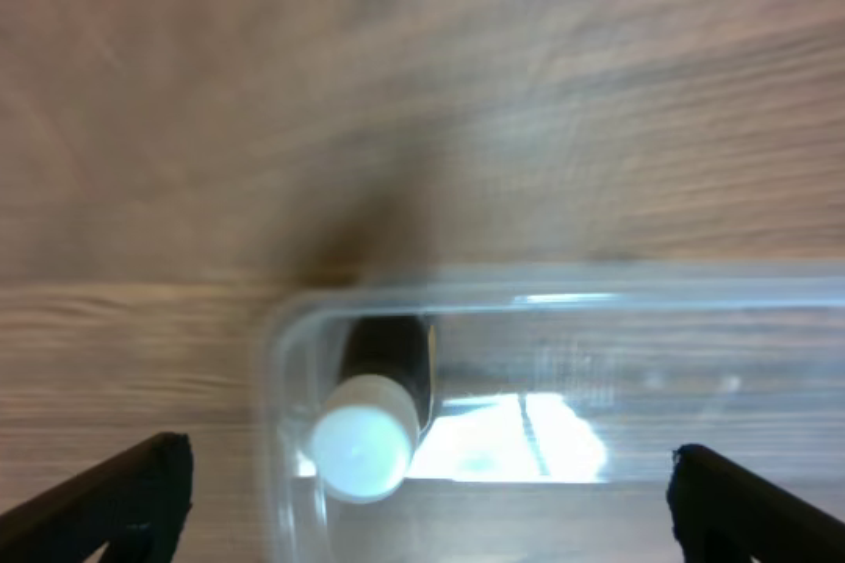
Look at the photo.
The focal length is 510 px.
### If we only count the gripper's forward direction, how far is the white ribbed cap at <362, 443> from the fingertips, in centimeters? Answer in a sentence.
To be level with the white ribbed cap at <362, 443>, the gripper must still advance 3.3 cm.

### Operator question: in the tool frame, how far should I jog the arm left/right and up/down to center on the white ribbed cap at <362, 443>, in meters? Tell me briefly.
Shift 0.017 m to the left and 0.026 m down.

